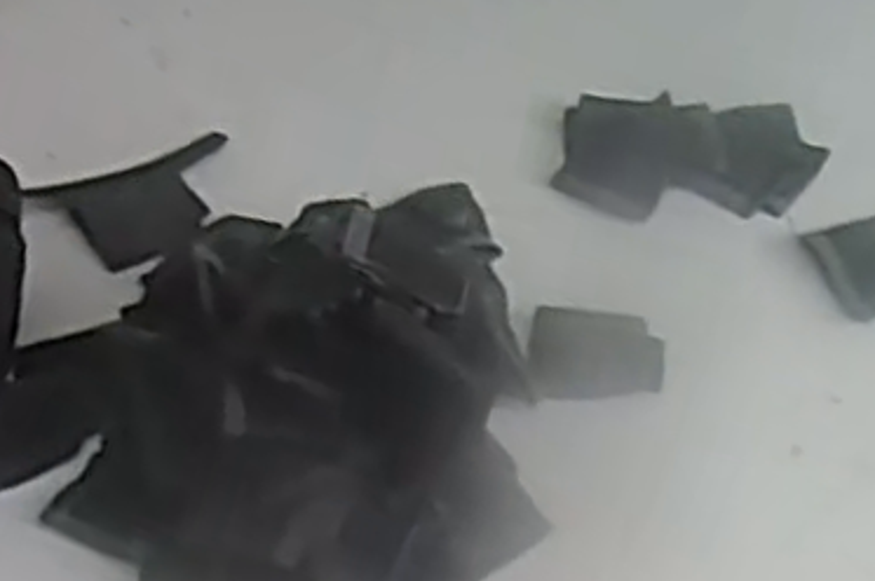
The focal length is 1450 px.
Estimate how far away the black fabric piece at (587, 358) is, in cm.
59.5
